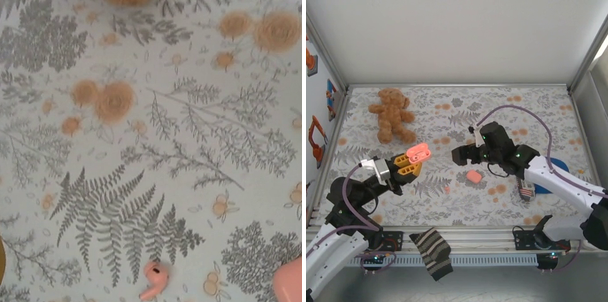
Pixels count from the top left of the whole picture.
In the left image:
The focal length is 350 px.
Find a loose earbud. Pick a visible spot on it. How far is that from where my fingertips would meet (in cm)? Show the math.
Where the fingertips would meet: at (171, 243), depth: about 9.4 cm
Loose earbud: at (155, 281), depth: about 27.5 cm
Ahead = object depth - fingertip depth = 27.5 - 9.4 = 18.1 cm
Right of the fingertips: about -1.1 cm
Down from the fingertips: about 9.6 cm
Straight-line distance = sqrt(ahead^2 + right^2 + down^2) = sqrt(18.1^2 + (-1.1)^2 + 9.6^2) = 20.5 cm
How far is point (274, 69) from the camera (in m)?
0.30
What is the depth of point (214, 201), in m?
0.29
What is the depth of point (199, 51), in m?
0.34
